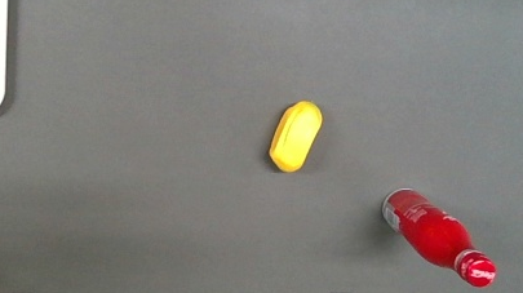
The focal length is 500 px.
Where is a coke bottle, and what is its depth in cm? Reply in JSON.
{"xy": [439, 236], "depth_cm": 47.7}
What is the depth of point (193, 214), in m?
0.609
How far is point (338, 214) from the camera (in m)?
0.611
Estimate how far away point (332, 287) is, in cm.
62.6
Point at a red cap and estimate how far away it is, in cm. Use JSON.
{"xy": [477, 269], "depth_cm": 42.8}
